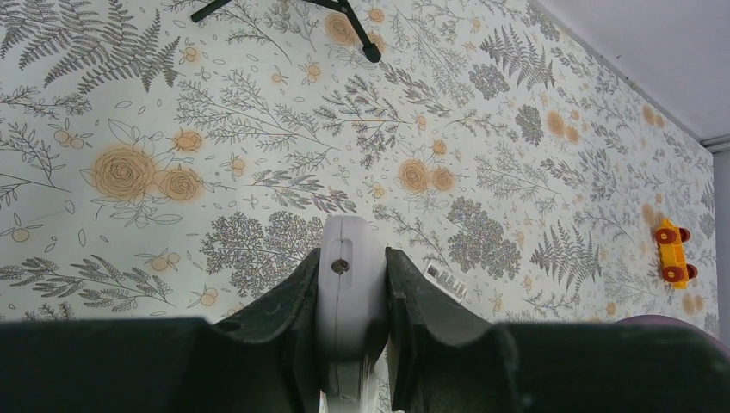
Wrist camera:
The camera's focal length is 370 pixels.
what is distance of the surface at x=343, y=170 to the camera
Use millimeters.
About 382 mm
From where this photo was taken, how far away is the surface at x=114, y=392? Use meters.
About 0.030 m
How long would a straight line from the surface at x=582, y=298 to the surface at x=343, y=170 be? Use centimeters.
About 40.0 cm
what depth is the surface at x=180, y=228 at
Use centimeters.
About 30.5 cm
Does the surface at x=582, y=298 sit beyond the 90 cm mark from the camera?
No
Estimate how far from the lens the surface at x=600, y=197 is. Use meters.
About 0.585 m
